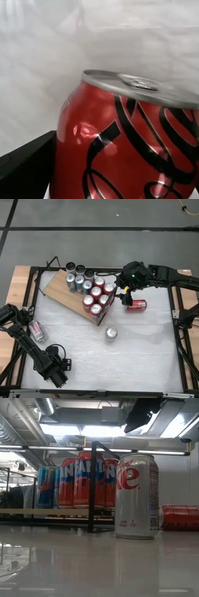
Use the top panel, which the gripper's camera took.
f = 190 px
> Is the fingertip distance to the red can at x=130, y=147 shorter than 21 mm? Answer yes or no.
no
